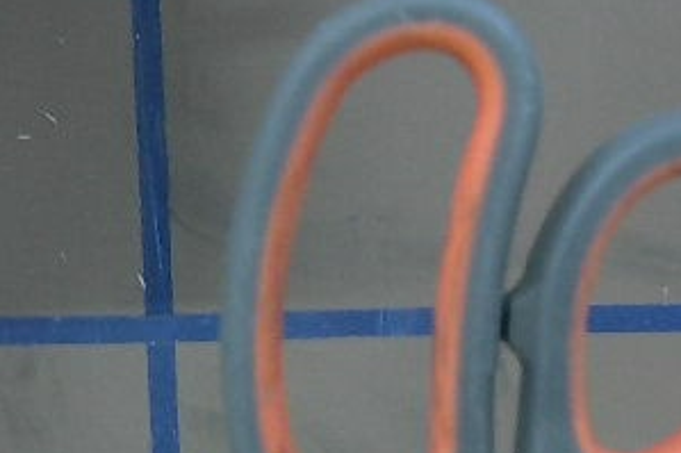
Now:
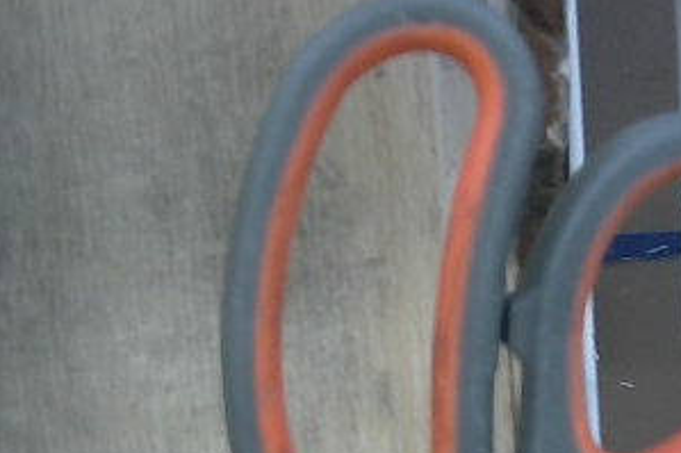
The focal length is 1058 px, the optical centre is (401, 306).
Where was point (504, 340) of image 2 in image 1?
moved
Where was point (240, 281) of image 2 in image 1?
moved
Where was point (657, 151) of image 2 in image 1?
moved
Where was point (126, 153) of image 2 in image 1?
out of view
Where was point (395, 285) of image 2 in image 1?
out of view
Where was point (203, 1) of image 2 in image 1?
out of view
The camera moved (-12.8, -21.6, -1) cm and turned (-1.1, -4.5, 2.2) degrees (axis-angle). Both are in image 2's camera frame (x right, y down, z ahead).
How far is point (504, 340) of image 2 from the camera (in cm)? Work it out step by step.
In image 1: it moved, so can't triangulate
Depth by eye: about 13.5 cm
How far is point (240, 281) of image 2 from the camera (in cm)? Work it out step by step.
In image 1: it moved, so can't triangulate
Depth by eye: about 14.0 cm
